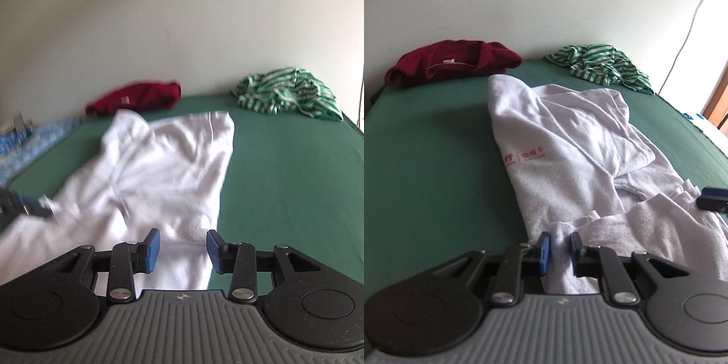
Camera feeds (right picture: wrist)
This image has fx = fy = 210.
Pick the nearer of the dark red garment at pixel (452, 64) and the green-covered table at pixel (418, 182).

The green-covered table

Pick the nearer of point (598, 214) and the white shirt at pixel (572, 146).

Point (598, 214)

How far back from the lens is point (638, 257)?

Around 83mm

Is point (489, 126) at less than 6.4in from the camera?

No

